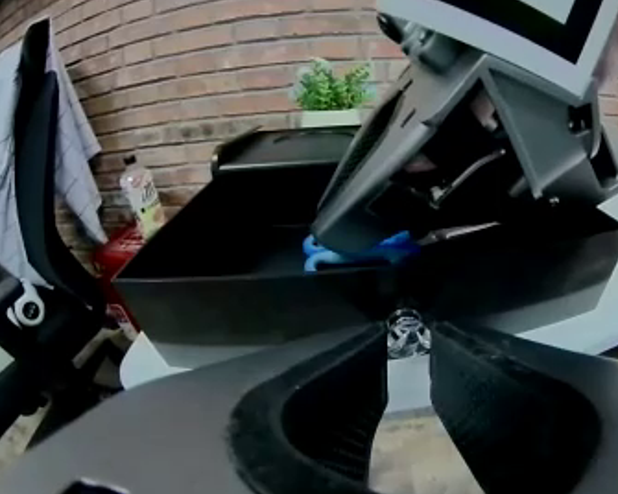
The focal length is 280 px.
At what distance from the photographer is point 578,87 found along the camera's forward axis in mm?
44

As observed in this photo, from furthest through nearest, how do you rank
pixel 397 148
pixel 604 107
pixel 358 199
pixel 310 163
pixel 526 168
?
pixel 604 107 → pixel 310 163 → pixel 358 199 → pixel 397 148 → pixel 526 168

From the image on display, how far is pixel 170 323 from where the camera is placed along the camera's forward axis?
14.4 cm

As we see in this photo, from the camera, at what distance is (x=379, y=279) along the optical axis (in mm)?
118

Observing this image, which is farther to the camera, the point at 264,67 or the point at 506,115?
the point at 264,67

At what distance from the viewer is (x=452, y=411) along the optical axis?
3.23 inches

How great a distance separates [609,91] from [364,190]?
0.971 m

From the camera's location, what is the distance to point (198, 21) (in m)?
0.590

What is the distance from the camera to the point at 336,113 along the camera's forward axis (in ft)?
1.646

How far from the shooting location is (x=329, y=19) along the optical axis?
52.9cm

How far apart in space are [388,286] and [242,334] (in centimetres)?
7.2

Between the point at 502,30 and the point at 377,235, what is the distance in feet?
0.339

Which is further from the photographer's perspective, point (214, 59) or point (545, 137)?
point (214, 59)

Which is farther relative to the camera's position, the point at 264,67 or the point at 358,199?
the point at 264,67

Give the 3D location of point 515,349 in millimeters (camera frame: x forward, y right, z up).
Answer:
(60, 52, -30)

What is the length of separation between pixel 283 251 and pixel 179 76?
2.381 ft

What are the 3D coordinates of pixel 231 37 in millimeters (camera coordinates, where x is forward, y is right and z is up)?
(597, -228, 499)

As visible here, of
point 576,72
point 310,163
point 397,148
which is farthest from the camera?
point 310,163

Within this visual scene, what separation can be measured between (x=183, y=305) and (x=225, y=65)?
709 mm

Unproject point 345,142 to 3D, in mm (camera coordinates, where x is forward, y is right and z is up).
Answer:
(248, 31, 97)

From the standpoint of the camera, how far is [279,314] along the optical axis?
0.130 metres

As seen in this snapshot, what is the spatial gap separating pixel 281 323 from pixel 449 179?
98 millimetres

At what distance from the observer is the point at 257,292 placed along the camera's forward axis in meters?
0.125
